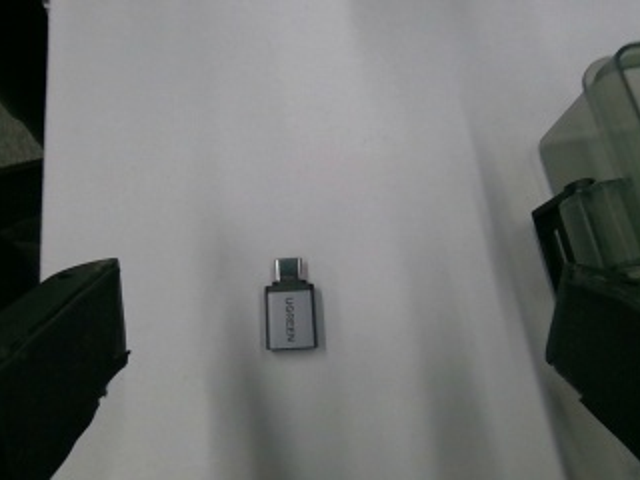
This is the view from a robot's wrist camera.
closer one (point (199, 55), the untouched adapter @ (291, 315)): untouched adapter @ (291, 315)
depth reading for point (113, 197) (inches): 6
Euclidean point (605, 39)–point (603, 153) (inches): 3
